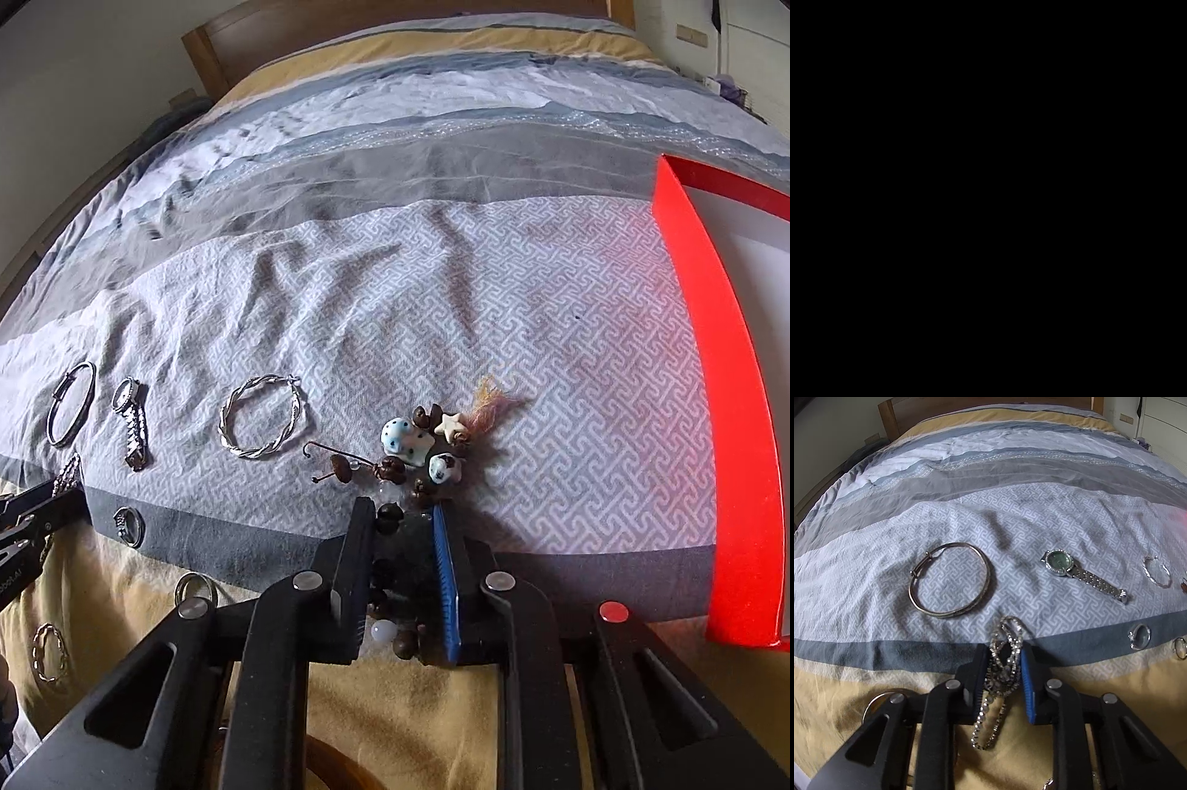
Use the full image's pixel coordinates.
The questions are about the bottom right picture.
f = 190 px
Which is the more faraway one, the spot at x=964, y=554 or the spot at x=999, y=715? the spot at x=964, y=554
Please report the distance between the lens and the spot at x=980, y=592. 13.5 centimeters
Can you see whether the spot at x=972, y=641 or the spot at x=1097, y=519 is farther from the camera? the spot at x=1097, y=519
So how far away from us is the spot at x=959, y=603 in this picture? 13.3 centimeters
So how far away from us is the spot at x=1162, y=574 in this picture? 12.3 centimeters
